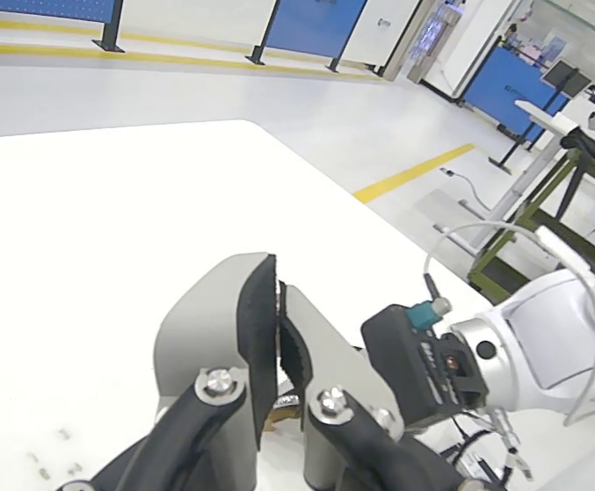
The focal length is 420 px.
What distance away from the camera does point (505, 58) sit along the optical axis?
6.345 meters

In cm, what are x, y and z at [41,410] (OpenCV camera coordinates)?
(-17.8, 11.4, 27.5)

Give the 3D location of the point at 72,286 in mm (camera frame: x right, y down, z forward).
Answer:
(-202, 36, 369)

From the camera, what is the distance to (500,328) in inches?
12.70

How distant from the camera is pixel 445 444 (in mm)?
453

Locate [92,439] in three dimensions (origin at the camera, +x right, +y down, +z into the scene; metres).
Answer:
(-0.142, 0.134, 0.273)

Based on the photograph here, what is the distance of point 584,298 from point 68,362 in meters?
0.394

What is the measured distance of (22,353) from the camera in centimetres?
30.1

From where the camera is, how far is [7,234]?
1.263 ft

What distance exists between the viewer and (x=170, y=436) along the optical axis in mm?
82

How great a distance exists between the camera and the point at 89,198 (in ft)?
1.556

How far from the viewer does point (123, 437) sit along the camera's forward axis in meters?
0.283

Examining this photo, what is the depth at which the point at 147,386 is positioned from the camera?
0.323 metres
